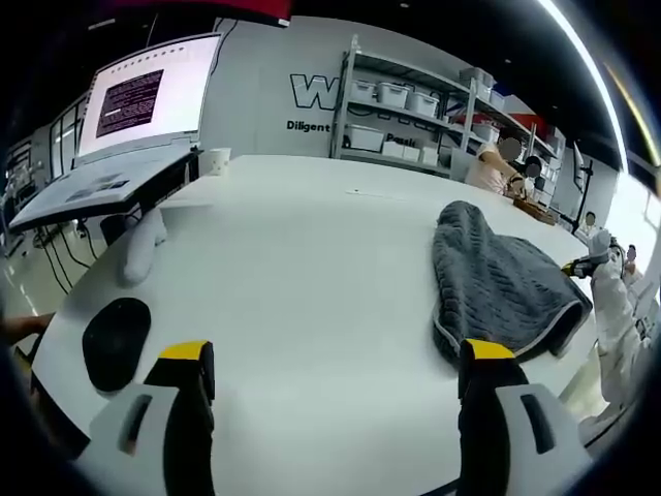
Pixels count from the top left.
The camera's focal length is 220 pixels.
<question>The spot at (290,266) closer than 2 ft to the lens? Write 1 for yes and 0 for no.</question>
<answer>1</answer>
<question>Check if the spot at (374,396) is closer to camera than the spot at (148,219). Write 1 for yes and 0 for no.</question>
<answer>1</answer>
<question>Estimate the distance that separates the spot at (376,119) and the spot at (275,98).</question>
<answer>around 4.3 ft</answer>
<question>How far are the spot at (148,219) and the spot at (433,83) from each other?</question>
<answer>around 10.2 ft</answer>
<question>In this picture, how far from the camera is the spot at (433,83)?</question>
<answer>around 6.5 ft</answer>
